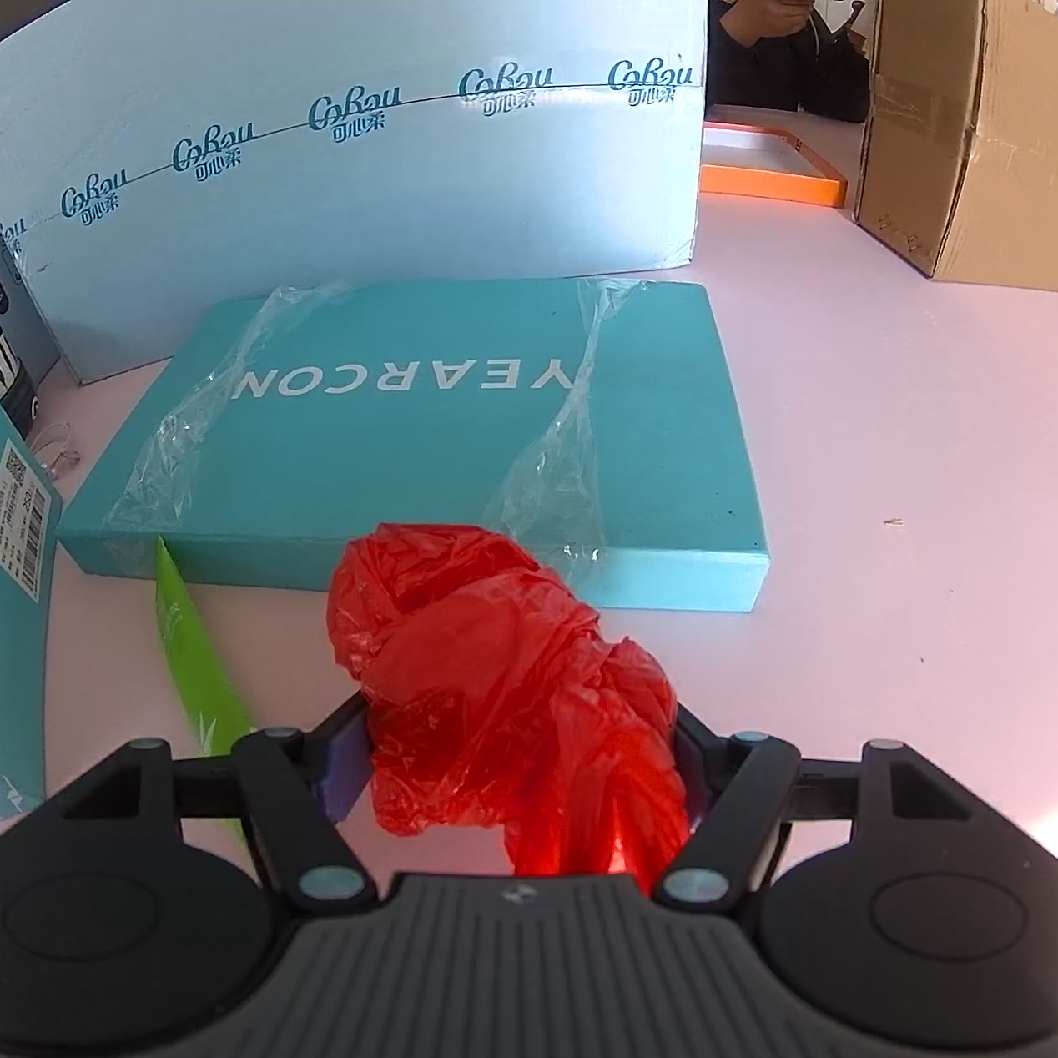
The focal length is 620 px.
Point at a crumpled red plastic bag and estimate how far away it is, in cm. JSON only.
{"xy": [499, 677], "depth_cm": 11.0}
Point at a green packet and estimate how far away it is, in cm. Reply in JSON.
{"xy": [196, 658], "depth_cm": 19.8}
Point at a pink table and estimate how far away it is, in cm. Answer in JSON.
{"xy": [925, 500], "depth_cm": 24.8}
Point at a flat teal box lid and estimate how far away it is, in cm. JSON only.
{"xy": [467, 450], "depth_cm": 23.9}
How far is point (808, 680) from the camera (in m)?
0.20
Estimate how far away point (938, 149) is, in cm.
31.3
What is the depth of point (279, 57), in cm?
23.6
